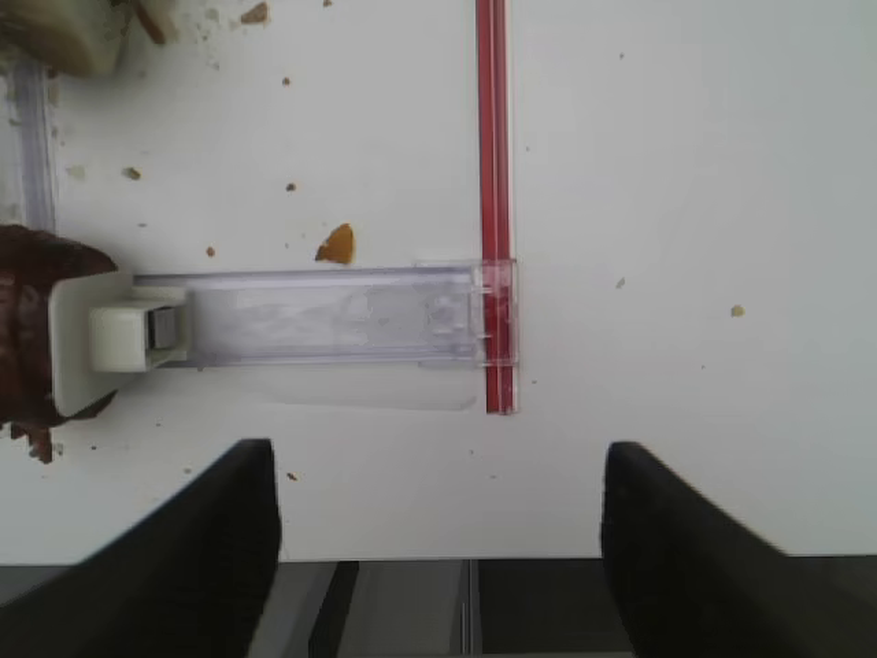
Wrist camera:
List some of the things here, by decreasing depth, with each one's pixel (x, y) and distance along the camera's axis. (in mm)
1. clear plastic strip: [410, 314]; 245 mm
2. brown crumb: [340, 247]; 242 mm
3. clear plastic strip: [30, 102]; 239 mm
4. brown crumb: [52, 89]; 239 mm
5. red strip: [492, 106]; 236 mm
6. brown crumb: [39, 439]; 220 mm
7. white plastic block: [118, 332]; 202 mm
8. brown chocolate-like object: [32, 262]; 194 mm

